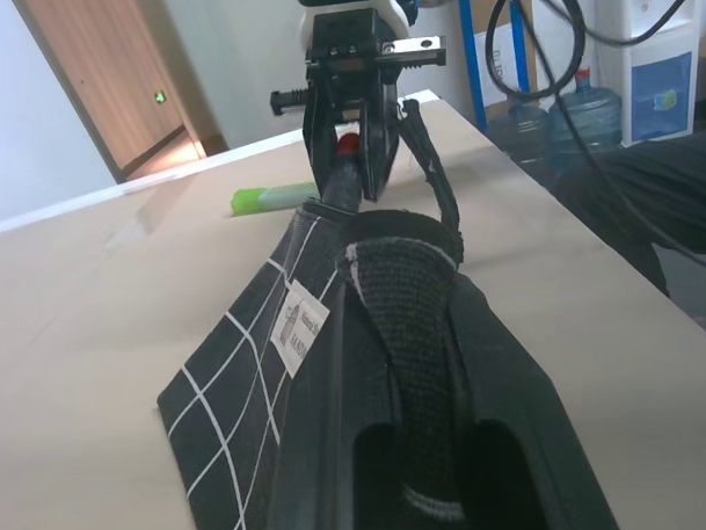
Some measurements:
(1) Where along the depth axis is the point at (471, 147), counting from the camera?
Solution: About 46.1 cm.
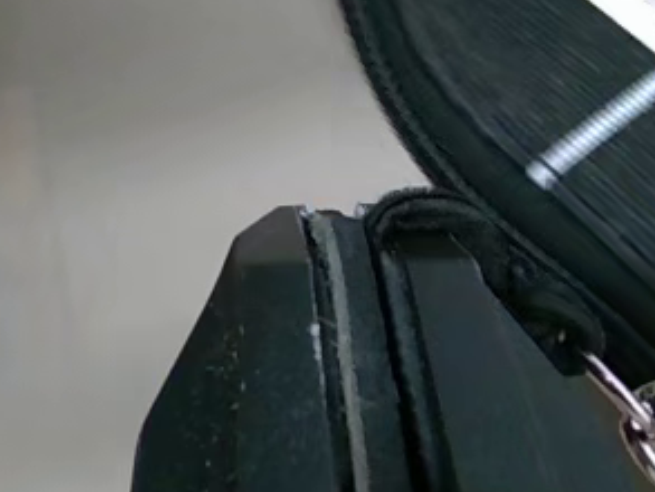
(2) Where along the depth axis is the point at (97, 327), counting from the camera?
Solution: About 17.5 cm.
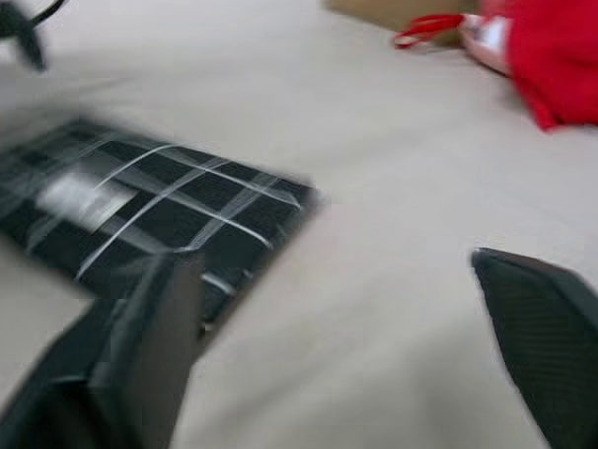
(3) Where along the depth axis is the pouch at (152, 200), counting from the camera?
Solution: About 21.0 cm.
